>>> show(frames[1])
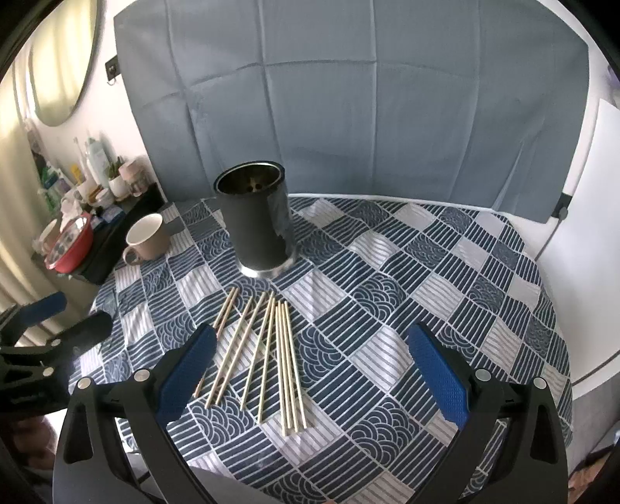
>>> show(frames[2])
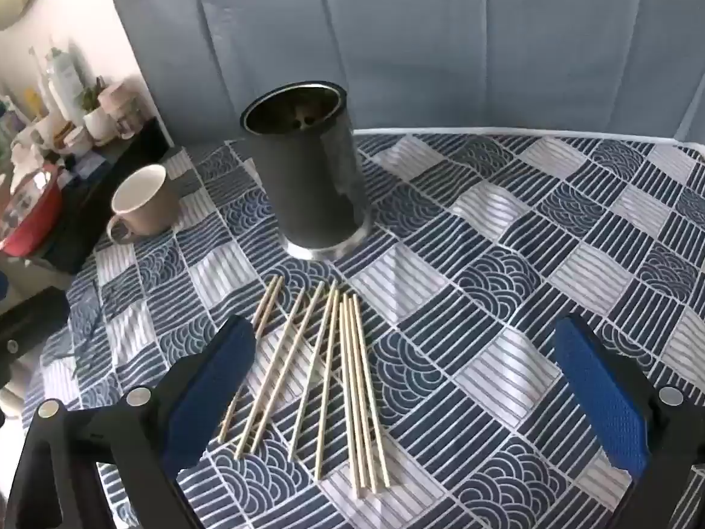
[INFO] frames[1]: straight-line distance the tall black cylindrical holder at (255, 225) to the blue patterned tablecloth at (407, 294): 10.3 in
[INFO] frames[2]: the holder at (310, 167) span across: 4.0 in
